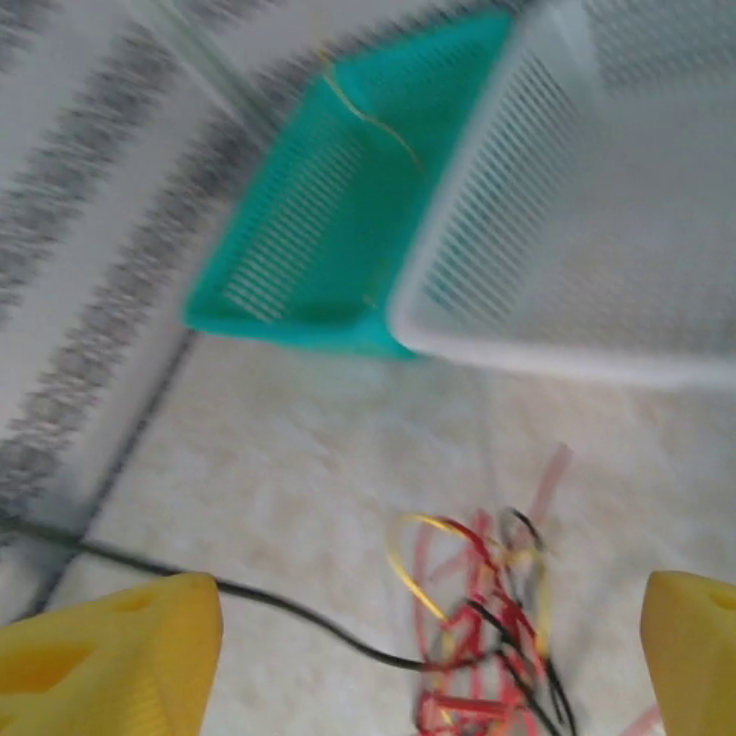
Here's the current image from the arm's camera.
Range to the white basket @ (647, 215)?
18.4 in from the camera.
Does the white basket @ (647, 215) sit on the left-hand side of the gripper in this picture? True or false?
false
